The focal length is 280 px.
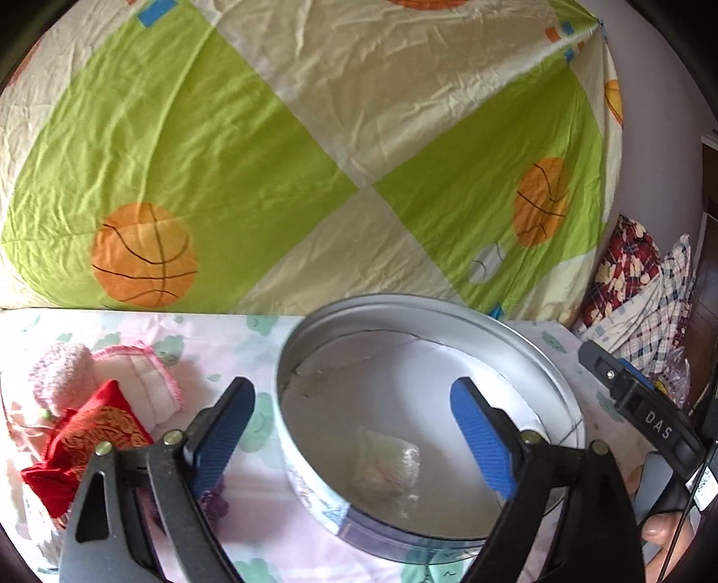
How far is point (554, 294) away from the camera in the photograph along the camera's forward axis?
1.417 feet

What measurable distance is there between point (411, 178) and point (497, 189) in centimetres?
14.2

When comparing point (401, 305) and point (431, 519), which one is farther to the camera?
point (401, 305)

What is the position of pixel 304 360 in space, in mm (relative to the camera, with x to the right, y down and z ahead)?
(-45, 52, 259)

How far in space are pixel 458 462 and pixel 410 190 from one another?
0.937 feet

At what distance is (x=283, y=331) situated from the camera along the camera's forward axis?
1.058 ft

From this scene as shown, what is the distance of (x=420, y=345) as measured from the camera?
331 millimetres

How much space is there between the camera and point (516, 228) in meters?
0.350

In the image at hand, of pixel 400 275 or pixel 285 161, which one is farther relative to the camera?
pixel 400 275

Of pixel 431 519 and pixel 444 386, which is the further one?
pixel 444 386

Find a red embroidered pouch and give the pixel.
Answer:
[90,444]

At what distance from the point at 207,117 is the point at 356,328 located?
0.271 metres

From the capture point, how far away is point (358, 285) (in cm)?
35.9

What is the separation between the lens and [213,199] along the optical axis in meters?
0.229

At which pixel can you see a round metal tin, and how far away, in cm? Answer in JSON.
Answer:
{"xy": [529, 354], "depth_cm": 25.8}

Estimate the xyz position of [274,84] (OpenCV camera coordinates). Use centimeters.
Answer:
(-6.9, -20.2, 18.0)

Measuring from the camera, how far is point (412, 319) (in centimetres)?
32.5

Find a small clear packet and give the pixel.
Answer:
[391, 462]

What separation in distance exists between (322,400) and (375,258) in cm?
18.8

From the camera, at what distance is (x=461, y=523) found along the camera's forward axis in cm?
14.0
